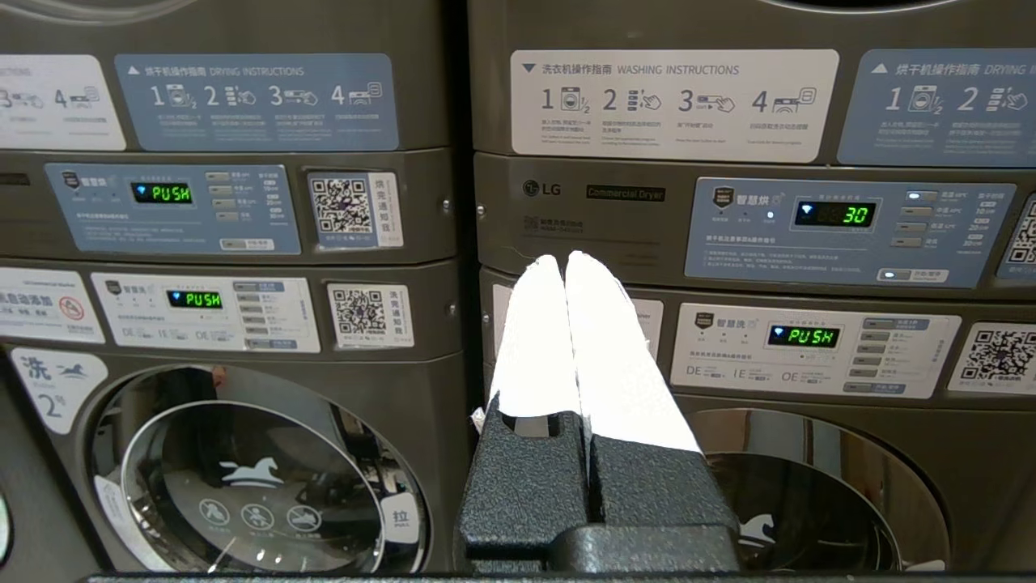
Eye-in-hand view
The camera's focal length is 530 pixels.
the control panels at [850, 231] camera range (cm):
50.9
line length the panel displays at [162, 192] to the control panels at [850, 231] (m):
0.729
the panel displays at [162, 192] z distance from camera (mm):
590
